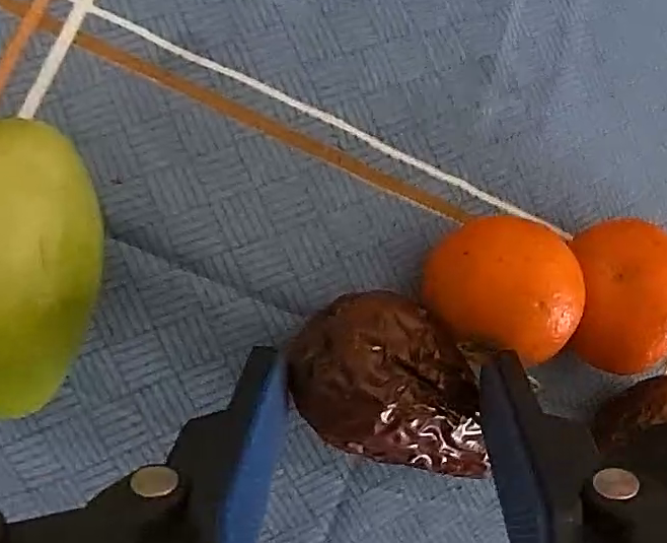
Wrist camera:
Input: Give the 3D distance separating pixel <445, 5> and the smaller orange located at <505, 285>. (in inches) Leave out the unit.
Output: 3.0
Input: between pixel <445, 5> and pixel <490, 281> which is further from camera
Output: pixel <445, 5>
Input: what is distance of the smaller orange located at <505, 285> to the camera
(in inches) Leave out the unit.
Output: 4.7
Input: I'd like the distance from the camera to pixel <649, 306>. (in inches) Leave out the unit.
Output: 5.2
